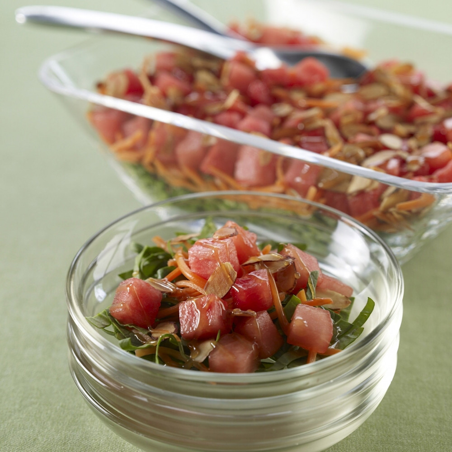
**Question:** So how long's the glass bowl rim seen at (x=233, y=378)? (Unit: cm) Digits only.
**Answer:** 11.2

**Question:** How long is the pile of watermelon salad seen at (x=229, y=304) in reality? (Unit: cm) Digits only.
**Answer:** 10.2

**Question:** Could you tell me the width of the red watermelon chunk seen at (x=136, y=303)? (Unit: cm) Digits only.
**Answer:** 1.7

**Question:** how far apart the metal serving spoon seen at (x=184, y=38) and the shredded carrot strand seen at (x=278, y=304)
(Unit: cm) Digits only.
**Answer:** 28.4

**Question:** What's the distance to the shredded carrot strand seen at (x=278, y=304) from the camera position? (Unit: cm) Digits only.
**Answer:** 31.4

